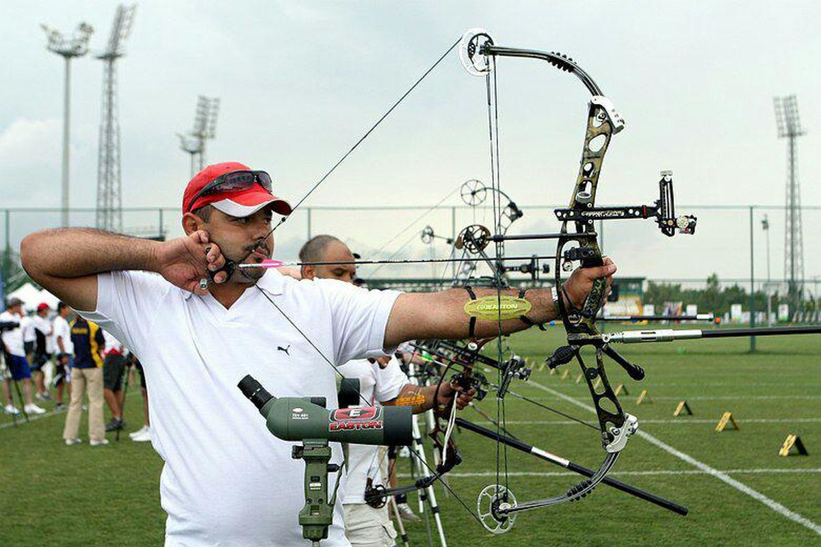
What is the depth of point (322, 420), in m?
2.20
